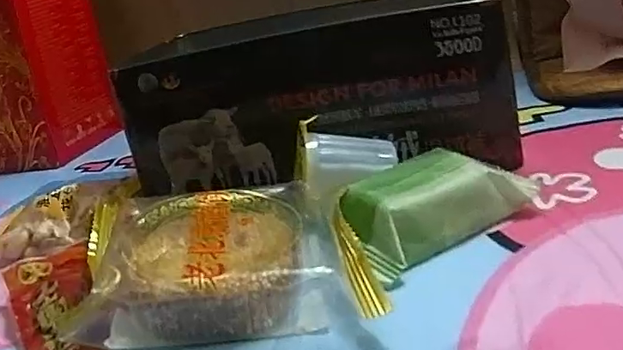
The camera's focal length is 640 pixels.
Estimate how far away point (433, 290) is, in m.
0.225
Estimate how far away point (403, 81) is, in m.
0.290
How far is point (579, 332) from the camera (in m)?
0.181
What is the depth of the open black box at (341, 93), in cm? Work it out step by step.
Real size ≈ 19.6 cm
Endpoints: (125, 119), (513, 74)
Apparent size = √((513 − 125)² + (119 − 74)²) = 391 px
Depth = focal length × real size ÷ apparent size = 640 × 19.6 ÷ 391 = 32.1 cm
